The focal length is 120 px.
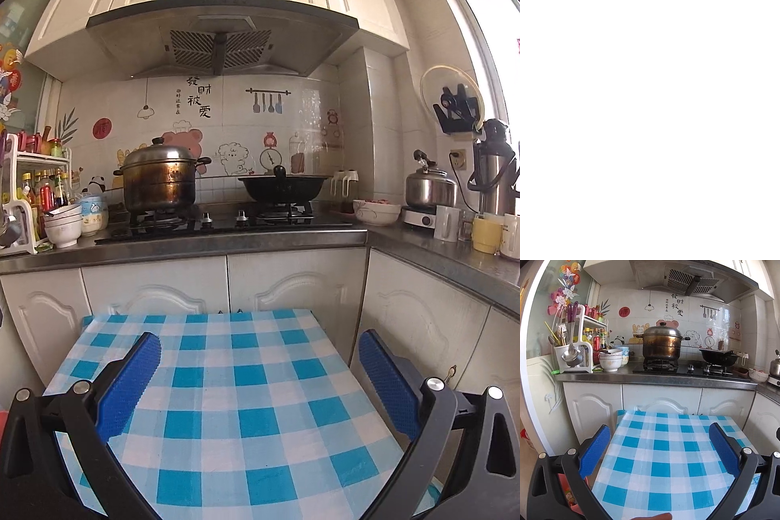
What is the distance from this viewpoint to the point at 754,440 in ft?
1.703

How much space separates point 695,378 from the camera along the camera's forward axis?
551 mm

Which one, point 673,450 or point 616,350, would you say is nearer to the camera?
point 673,450

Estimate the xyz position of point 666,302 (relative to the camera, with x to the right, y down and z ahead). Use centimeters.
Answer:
(13.6, -78.5, 89.0)

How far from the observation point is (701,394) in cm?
60.4

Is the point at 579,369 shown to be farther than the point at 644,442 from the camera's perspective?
Yes

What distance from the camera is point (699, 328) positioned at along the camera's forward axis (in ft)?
3.122

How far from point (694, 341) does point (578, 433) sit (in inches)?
48.03

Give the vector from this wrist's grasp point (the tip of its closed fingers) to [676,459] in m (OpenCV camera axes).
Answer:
(0.074, 0.192, 0.222)

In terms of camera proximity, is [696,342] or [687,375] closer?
[687,375]

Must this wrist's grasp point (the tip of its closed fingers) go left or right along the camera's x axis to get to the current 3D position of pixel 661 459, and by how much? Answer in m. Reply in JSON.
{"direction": "right", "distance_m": 0.025}

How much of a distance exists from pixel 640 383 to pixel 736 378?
21.30 inches

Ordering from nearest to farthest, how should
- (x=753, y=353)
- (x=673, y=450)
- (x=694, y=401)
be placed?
(x=673, y=450) → (x=694, y=401) → (x=753, y=353)

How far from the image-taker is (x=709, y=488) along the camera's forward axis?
0.229 m

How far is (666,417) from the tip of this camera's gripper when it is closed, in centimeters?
48.3

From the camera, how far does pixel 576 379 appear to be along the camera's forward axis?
1.927 ft

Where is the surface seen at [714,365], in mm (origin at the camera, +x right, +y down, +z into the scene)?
(466, -180, 797)

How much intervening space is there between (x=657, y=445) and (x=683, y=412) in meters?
0.290

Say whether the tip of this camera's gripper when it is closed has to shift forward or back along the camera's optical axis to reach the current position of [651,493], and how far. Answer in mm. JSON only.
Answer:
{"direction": "forward", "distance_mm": 101}

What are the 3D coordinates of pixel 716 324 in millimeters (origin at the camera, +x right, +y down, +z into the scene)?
(619, -628, 921)

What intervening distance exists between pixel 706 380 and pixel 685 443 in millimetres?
317

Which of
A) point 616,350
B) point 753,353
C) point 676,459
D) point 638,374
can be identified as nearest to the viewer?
point 676,459

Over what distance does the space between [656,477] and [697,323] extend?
1.153 m

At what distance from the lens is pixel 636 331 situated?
0.995m

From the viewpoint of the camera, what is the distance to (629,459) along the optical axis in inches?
13.63

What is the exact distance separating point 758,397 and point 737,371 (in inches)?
17.16

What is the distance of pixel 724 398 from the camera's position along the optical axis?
60.5cm
